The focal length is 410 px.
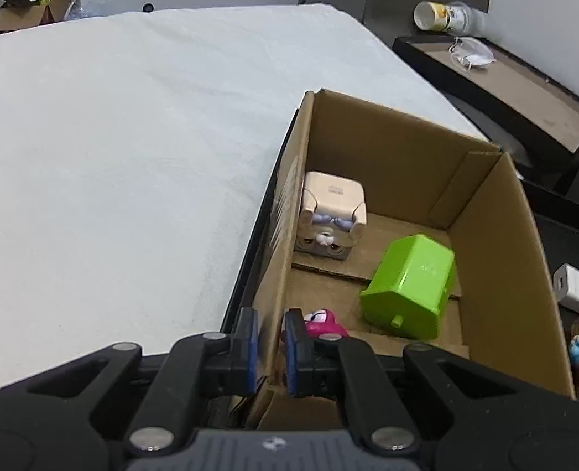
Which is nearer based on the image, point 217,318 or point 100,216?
point 217,318

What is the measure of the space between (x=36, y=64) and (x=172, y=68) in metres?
0.179

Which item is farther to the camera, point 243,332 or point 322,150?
point 322,150

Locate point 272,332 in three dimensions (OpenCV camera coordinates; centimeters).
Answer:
(-0.6, 3.6, 14.7)

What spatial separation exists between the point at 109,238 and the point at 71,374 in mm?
219

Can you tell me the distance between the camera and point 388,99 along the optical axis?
1.605 feet

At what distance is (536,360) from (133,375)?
0.675 ft

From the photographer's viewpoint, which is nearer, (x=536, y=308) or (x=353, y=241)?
(x=536, y=308)

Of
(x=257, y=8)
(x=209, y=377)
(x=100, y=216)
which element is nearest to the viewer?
(x=209, y=377)

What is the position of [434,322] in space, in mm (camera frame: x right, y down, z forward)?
(89, 53, 236)

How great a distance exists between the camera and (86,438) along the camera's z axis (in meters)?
0.055

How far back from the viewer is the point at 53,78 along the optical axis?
1.277ft

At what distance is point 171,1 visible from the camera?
54.29 inches

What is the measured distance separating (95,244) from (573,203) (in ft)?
1.539

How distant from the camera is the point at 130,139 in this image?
351mm

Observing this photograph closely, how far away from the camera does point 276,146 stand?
38.2cm

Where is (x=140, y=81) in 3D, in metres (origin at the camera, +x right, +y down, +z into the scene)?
(-0.165, -0.170, 0.411)

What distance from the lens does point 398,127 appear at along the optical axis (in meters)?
0.278

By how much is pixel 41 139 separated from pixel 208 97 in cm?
18.0

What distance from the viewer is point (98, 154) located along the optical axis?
0.330 meters

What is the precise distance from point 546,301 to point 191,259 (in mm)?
232

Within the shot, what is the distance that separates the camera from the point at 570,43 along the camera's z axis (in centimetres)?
71.1

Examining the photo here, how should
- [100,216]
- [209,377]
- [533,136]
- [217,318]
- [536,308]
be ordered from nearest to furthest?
[209,377]
[536,308]
[217,318]
[100,216]
[533,136]
